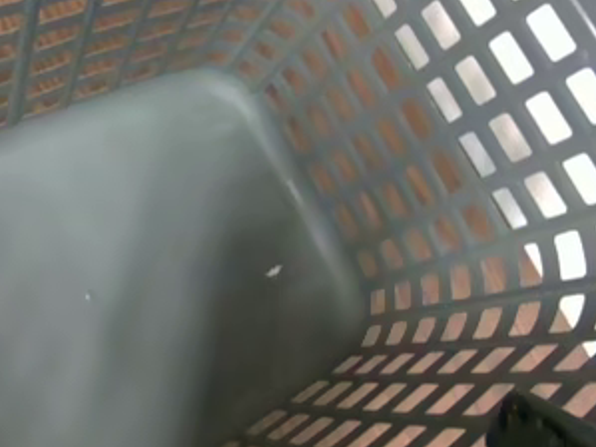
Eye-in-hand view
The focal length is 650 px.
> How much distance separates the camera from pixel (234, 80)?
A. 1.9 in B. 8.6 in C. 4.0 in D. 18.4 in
D
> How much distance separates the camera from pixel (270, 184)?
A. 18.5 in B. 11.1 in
A
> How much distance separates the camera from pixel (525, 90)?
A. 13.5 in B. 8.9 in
A
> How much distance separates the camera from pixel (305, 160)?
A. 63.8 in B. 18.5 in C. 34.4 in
B
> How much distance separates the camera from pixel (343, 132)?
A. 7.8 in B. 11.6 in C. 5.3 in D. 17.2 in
D
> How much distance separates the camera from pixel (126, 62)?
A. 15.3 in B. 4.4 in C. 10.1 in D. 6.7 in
A
